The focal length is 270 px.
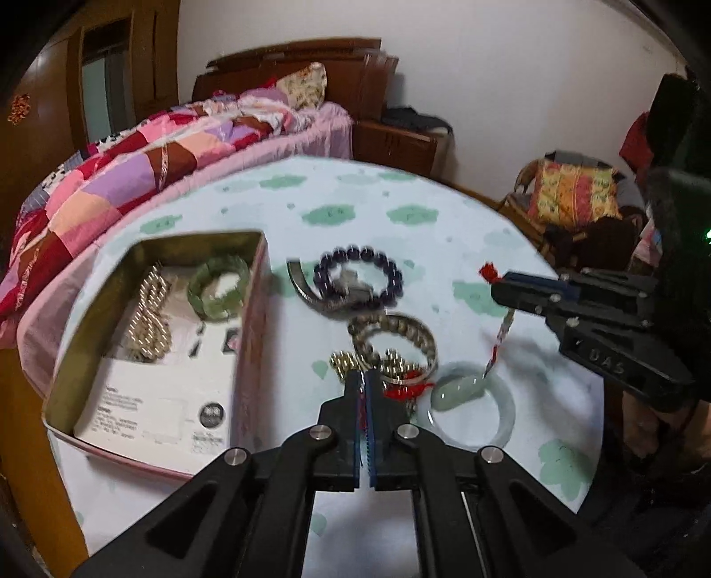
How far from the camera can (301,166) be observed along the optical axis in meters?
0.410

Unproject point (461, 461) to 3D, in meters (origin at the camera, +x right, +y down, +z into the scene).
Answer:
(0.031, 0.046, 0.068)

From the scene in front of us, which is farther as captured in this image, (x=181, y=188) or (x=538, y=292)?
(x=181, y=188)

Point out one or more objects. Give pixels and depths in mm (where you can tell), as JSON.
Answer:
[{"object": "pearl string", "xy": [148, 311]}, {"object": "pale jade bangle", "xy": [501, 413]}, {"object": "cushion", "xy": [573, 196], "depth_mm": 765}, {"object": "red cord", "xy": [406, 390]}, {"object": "green bracelet", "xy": [217, 286]}, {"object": "pink tin box", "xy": [249, 337], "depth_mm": 159}]

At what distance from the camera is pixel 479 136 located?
1.409 metres

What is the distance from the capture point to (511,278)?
0.166m

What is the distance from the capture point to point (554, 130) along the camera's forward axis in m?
1.108

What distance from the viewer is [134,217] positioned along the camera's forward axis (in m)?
0.579

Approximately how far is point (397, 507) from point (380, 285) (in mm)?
184

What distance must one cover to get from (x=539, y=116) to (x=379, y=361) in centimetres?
188.5

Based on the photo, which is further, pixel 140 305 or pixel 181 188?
pixel 181 188

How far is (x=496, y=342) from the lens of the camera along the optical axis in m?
0.213

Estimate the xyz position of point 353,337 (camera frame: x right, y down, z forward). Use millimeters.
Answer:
(-3, 22, 192)

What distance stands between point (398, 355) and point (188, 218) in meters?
0.314

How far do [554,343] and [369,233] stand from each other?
0.231m

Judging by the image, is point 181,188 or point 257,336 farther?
point 181,188

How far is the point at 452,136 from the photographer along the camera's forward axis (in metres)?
1.497

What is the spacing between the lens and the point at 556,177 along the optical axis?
33.15 inches
